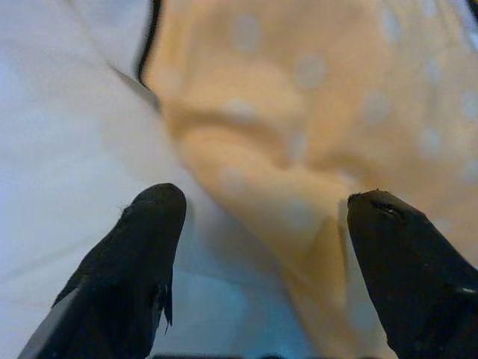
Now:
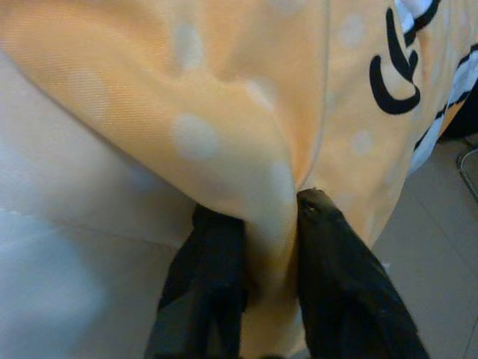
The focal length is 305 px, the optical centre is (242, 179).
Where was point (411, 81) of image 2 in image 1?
out of view
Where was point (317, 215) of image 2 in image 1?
on the gripper
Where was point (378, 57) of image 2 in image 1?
out of view
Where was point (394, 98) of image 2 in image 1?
out of view
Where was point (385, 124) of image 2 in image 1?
out of view
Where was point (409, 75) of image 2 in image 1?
out of view
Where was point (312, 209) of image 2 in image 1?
on the gripper
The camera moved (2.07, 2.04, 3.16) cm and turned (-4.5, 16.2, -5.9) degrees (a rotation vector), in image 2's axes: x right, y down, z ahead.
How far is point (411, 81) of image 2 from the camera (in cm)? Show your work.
Match in image 1: out of view, so can't triangulate
Estimated depth ≈ 13.1 cm
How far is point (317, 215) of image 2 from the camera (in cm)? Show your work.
Match in image 1: it moves with the camera, so can't triangulate
Estimated depth ≈ 7.1 cm
